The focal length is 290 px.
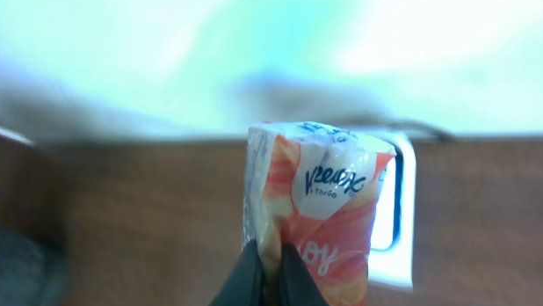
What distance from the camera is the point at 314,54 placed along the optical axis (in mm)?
228

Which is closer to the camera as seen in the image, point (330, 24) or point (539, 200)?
point (330, 24)

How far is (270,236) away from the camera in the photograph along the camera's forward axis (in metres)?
0.08

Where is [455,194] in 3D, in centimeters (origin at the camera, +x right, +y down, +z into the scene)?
(17.1, 3.9, 26.4)

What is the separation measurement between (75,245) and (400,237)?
1.788 feet

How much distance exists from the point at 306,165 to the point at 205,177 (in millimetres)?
355

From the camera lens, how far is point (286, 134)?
8.1cm

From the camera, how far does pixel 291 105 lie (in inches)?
12.21

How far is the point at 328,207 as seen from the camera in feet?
0.29

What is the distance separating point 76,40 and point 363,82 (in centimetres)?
27.7

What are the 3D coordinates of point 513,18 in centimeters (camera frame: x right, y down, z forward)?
(14.1, -7.8, 16.5)

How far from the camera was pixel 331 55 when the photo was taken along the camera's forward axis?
0.739 feet

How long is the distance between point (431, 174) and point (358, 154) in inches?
9.16

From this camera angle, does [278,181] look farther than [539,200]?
No

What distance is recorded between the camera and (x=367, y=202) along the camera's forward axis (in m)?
0.10

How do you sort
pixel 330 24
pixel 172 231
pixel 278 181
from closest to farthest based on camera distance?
pixel 278 181, pixel 330 24, pixel 172 231

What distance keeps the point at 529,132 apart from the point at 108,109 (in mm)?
516

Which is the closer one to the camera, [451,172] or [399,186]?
[399,186]

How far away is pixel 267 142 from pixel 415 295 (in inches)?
9.68

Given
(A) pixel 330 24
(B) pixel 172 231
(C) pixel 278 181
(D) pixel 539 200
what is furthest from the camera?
(B) pixel 172 231

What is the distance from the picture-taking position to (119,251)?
0.45 metres

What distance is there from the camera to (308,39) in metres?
0.21

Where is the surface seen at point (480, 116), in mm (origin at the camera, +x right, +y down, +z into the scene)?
(190, -33, 258)
